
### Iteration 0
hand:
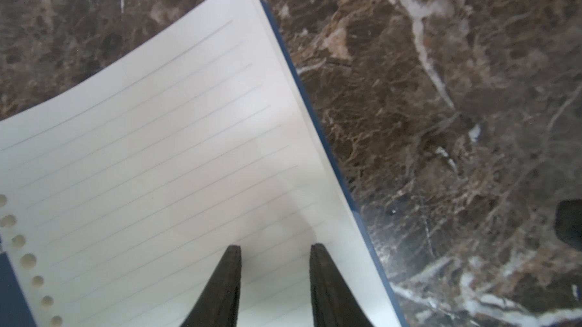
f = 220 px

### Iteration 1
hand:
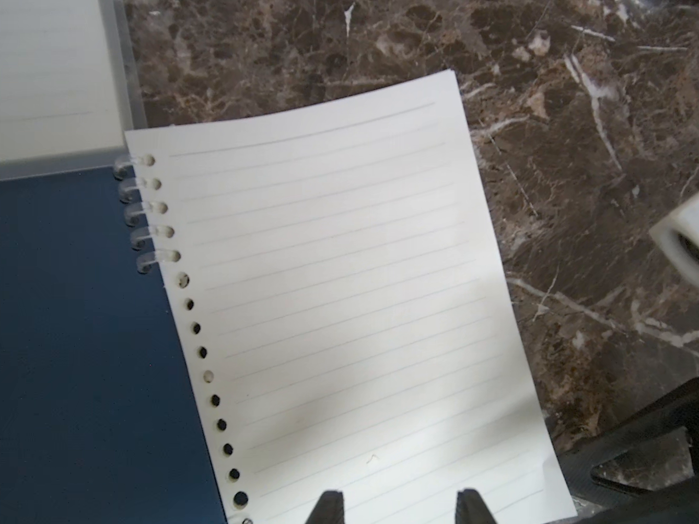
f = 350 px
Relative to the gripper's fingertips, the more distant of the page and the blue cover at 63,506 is the blue cover.
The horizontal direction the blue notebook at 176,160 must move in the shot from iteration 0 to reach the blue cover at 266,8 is right.
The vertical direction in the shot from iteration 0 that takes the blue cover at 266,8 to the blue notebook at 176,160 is down.
